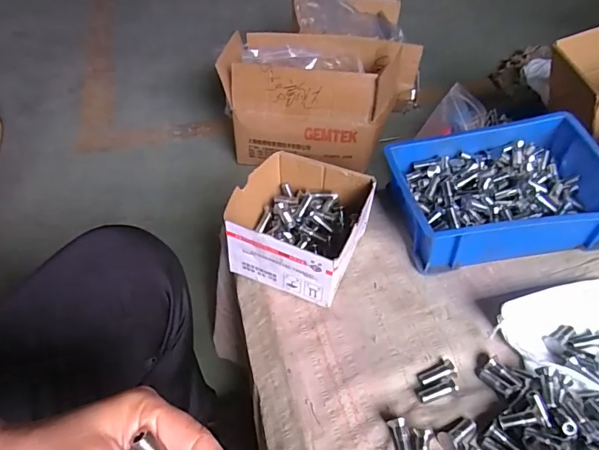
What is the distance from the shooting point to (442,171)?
587 millimetres

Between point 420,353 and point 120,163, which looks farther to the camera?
point 120,163

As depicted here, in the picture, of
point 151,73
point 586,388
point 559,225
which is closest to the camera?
point 586,388

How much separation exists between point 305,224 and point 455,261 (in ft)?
0.597

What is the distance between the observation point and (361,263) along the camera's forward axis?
0.548m

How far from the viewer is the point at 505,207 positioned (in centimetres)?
55.0

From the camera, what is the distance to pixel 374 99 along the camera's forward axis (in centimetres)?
104.9

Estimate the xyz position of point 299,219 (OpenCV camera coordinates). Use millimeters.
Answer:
(0, -7, 536)

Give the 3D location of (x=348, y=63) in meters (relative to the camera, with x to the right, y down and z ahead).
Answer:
(0.131, -0.434, 1.196)

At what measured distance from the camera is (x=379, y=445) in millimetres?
394

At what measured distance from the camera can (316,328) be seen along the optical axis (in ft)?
1.567

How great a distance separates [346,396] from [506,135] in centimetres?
40.1

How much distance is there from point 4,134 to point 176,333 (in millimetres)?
1147

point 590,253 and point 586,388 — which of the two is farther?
point 590,253

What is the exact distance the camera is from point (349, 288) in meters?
0.518

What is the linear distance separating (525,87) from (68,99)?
1.497 metres

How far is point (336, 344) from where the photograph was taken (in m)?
0.465

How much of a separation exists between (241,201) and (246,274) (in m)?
0.085

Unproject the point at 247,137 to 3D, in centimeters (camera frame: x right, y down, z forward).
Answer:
(-13.2, -22.3, 113.6)

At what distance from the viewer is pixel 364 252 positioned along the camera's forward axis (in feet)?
1.832

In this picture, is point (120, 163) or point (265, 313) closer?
point (265, 313)

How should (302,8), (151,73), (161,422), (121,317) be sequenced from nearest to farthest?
(161,422) → (121,317) → (302,8) → (151,73)

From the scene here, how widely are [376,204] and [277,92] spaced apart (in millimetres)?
556
